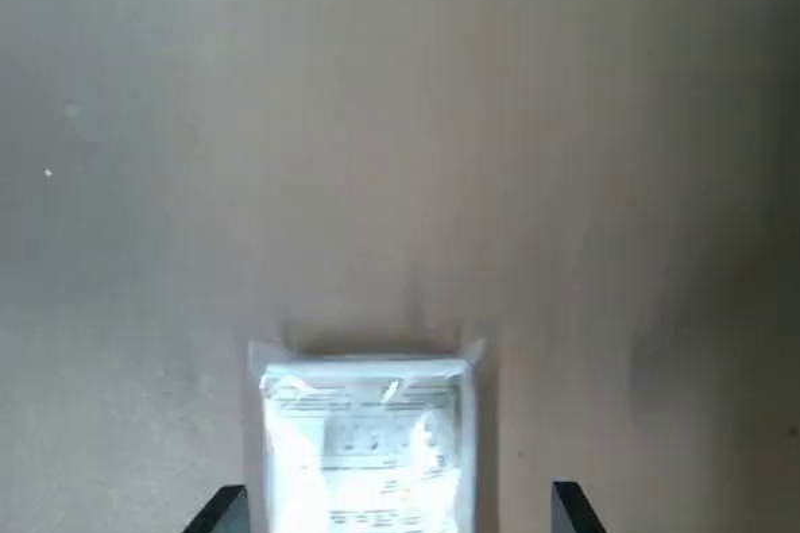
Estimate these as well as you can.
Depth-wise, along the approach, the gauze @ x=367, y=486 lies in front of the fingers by 35 mm.
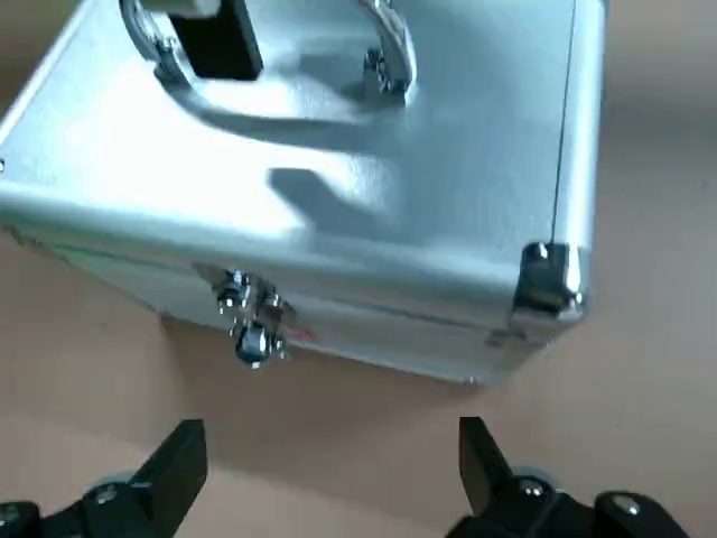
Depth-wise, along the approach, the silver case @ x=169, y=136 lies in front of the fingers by 27 mm.
